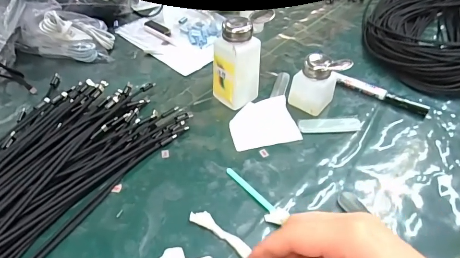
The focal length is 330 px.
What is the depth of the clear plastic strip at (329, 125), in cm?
46.4
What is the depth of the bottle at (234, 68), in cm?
46.2
